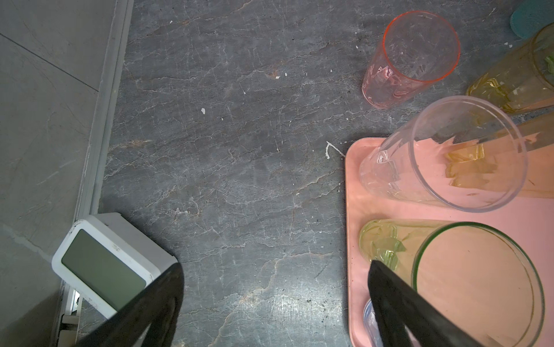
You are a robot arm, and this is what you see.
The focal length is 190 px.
the spot at pixel [166, 336] camera range (meters): 0.082
camera-to-spot at pixel [246, 124] distance (meters): 0.305
the spot at pixel [483, 41] or the spot at pixel [504, 126] farther away: spot at pixel [483, 41]
depth at the spot at pixel [212, 22] (meters): 0.336
depth reading for the spot at pixel [311, 71] (meters): 0.314
the spot at pixel [175, 206] depth estimate (meters): 0.290
